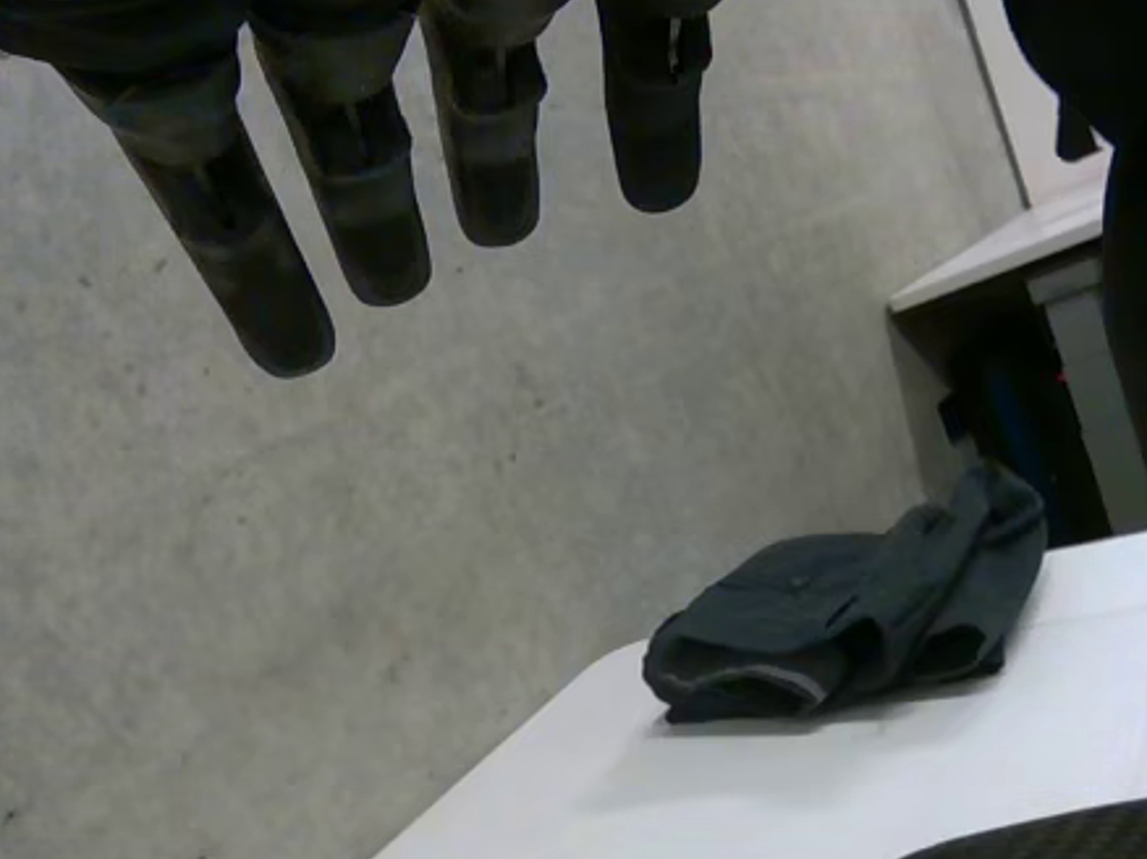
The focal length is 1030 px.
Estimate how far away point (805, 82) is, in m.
1.657
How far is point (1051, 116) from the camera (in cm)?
237.0
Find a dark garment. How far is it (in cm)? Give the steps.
Pixel: (826, 621)
Endpoints: (657, 696), (1043, 546)
Size in pixels = sqrt((1043 - 657)^2 + (696 - 546)^2) = 414 px
Physical size: about 27.1 cm
Depth = focal length * physical size / size in pixels = 1030 * 27.1 / 414 = 67.4 cm
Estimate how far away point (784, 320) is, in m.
1.447
